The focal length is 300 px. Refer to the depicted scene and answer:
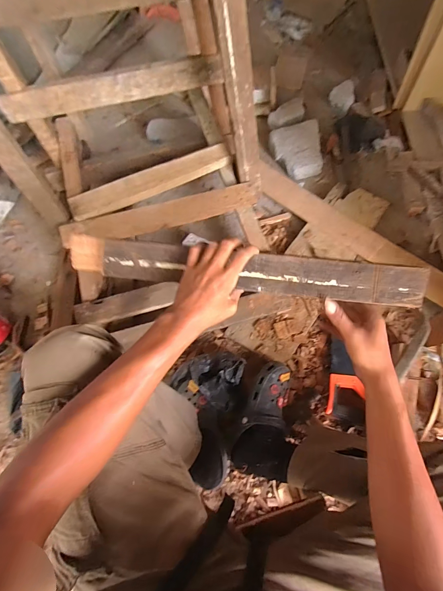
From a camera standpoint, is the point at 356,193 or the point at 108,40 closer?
the point at 356,193

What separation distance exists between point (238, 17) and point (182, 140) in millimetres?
642

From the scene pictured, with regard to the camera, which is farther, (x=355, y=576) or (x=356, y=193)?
(x=356, y=193)

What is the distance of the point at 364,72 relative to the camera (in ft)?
4.04

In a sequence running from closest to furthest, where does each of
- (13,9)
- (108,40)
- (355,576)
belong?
1. (355,576)
2. (13,9)
3. (108,40)

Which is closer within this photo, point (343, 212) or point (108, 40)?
point (343, 212)

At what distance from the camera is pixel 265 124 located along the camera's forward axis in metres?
1.16

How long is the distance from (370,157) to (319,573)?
117.3 centimetres

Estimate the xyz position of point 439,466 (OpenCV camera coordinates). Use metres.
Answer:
(0.362, 0.284, 0.431)

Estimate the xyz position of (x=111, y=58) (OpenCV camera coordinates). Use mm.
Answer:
(-470, -1055, 1504)

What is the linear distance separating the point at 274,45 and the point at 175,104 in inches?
21.74

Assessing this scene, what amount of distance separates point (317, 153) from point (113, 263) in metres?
0.86

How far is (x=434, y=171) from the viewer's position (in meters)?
0.93

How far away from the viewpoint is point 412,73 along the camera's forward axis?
3.210 ft

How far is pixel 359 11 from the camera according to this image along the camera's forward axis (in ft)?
4.64

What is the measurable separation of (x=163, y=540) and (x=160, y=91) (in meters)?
0.95

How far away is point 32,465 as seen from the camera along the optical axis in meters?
0.30

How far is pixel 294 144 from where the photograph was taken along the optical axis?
105.1cm

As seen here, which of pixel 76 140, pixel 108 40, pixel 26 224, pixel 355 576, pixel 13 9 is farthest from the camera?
pixel 108 40

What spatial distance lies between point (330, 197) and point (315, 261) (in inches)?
26.24

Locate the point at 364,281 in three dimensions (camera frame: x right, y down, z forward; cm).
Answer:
(20.9, -1.8, 40.9)

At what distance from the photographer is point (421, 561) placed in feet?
0.87

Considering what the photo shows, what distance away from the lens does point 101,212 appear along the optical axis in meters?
0.85
